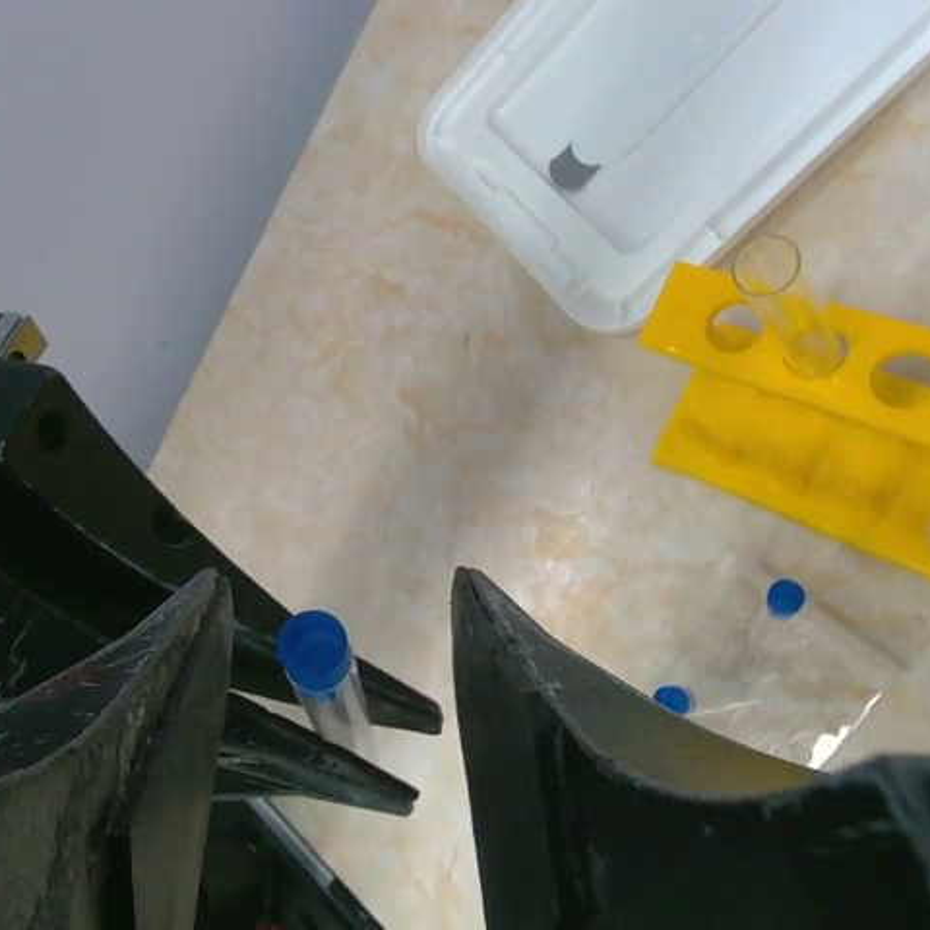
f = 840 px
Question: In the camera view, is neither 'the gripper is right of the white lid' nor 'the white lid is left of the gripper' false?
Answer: no

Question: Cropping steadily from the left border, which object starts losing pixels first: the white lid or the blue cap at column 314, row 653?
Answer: the blue cap

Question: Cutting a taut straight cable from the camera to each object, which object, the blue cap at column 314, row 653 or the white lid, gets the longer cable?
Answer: the white lid

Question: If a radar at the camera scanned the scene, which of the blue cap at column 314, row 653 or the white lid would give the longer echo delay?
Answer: the white lid

